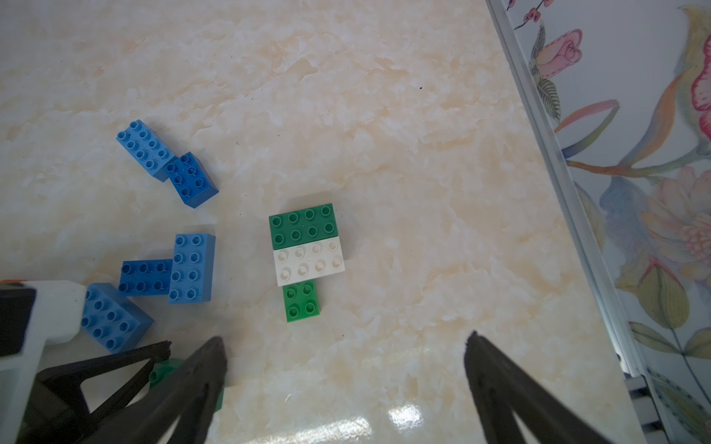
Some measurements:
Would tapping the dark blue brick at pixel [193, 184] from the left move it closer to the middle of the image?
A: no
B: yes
B
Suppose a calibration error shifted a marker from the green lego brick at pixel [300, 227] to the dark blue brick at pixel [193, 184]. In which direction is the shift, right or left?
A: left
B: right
A
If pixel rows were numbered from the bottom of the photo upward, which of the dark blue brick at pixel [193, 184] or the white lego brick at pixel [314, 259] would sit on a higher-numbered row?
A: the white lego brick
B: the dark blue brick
B
